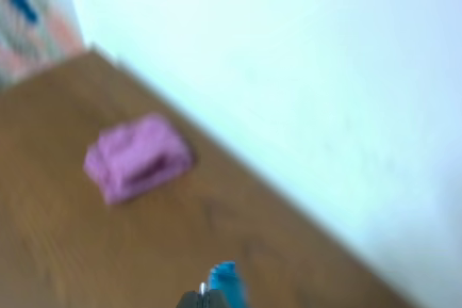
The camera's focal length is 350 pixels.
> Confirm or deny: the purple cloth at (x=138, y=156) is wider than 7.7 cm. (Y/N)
Y
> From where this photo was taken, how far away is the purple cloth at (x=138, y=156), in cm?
Around 55.6 cm
